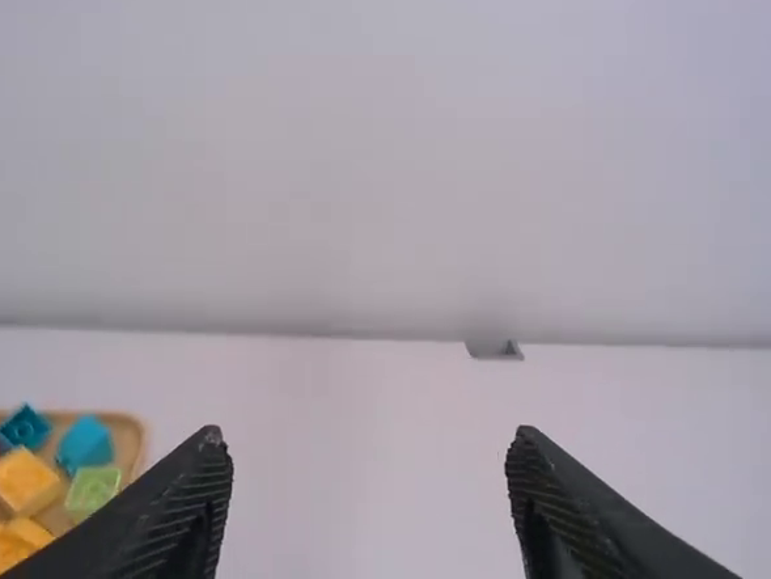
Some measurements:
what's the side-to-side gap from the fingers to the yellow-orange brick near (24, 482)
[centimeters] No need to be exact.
25 to the left
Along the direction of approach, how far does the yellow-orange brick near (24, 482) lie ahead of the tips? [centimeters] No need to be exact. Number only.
19
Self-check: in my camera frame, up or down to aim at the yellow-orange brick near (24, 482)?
down
